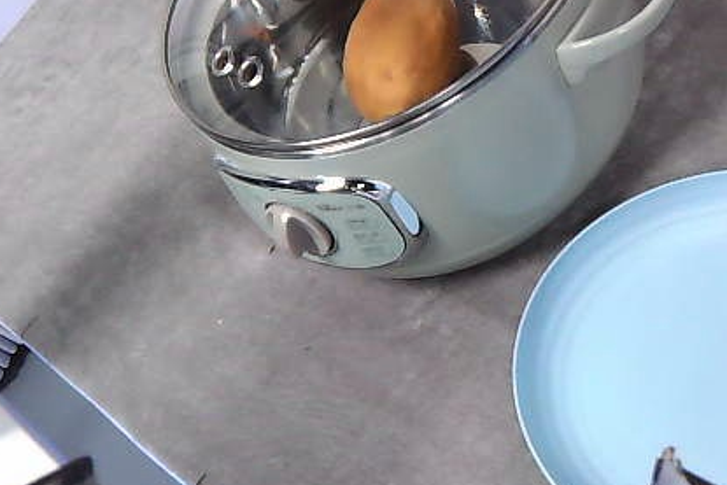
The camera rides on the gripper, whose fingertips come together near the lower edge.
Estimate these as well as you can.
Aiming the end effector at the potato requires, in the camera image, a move up.
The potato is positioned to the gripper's right.
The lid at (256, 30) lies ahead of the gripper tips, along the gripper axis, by 0.395 meters.
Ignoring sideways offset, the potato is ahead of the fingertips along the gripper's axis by 0.330 meters.
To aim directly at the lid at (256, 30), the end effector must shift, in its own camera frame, up.
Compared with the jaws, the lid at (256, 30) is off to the left.
